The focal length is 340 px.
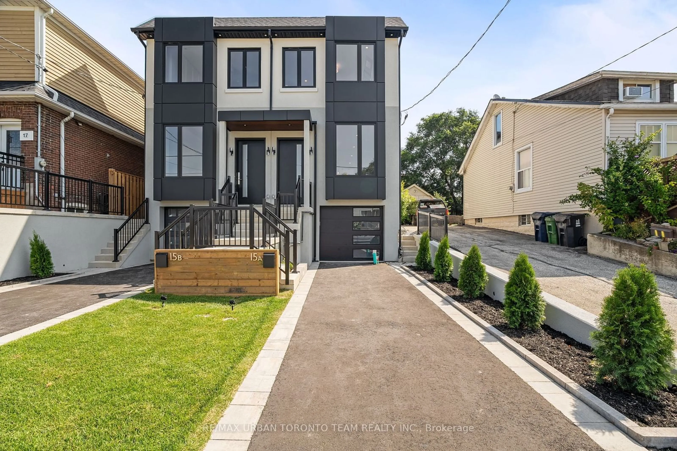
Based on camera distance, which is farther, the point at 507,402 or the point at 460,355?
the point at 460,355

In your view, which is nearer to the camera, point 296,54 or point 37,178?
point 37,178

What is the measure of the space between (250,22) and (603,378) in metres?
13.4

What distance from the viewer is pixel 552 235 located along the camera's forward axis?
12.1 metres

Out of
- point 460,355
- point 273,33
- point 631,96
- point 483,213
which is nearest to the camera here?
point 460,355

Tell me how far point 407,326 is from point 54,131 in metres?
12.0

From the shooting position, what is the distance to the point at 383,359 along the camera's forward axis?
12.6 feet

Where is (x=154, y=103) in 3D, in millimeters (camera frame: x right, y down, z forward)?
(-6197, -4113, 11273)

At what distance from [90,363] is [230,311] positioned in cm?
216

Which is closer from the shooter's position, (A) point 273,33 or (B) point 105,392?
(B) point 105,392

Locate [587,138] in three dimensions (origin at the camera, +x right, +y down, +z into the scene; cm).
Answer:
(891, -310, 1198)

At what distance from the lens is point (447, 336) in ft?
15.0

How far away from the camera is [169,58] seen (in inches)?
444

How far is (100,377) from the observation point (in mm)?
3209

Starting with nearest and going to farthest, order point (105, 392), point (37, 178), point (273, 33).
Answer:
point (105, 392)
point (37, 178)
point (273, 33)

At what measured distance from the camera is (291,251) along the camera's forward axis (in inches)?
371

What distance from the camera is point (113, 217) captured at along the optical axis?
10.8m

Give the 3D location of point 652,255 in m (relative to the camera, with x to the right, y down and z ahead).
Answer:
(7.51, 0.72, 8.03)

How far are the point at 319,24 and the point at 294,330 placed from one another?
35.6ft

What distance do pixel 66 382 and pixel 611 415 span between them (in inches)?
187

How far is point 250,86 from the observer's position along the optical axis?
11.7m

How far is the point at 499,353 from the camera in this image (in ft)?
13.2

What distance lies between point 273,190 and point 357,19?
21.0 feet
